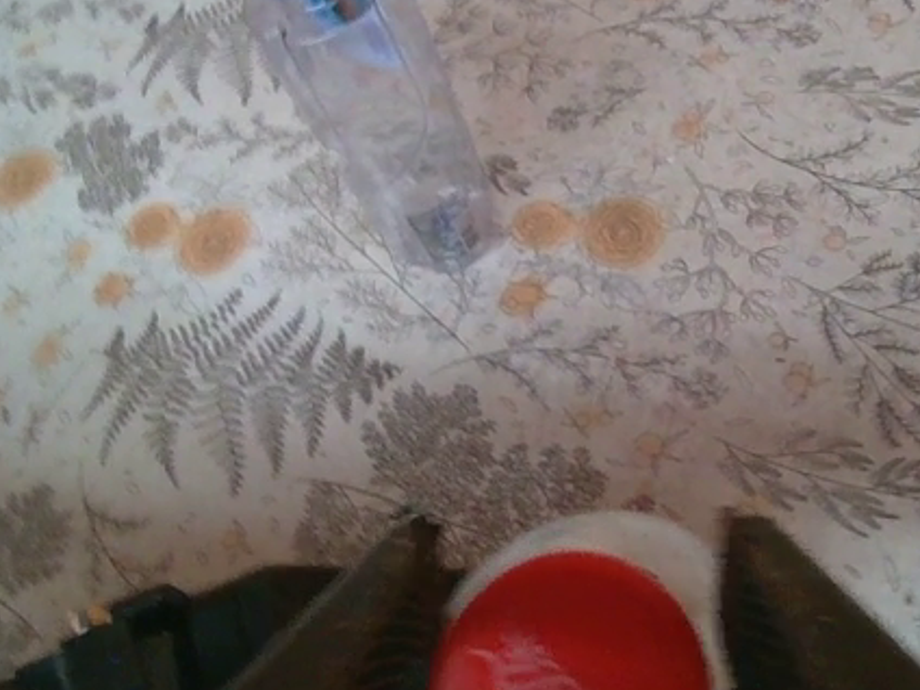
(1) Would a camera move just long enough to touch the bottle at (339, 27) be too short to touch the red cap at (571, 673)?
Solution: No
(2) If the photo were read like a map with north at the top, which of the bottle at (339, 27) or the red cap at (571, 673) would be further south?
Solution: The red cap
(3) With focus locked on the red cap at (571, 673), does the bottle at (339, 27) sit in front of the focus or behind the focus?
Solution: Behind the focus
(4) In the camera's image, would moving the red cap at (571, 673) straight to the right head it toward the bottle at (339, 27)?
Solution: No
